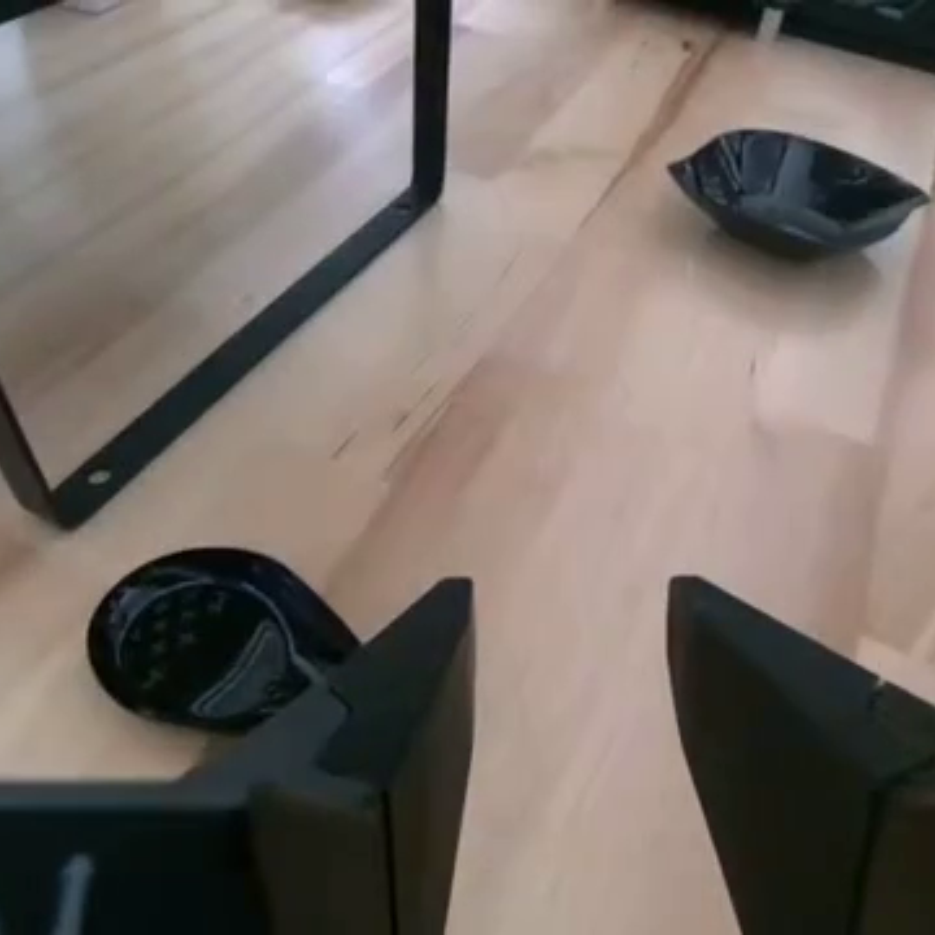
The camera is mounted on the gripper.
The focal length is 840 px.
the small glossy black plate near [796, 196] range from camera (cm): 36.0
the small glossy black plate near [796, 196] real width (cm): 8.8
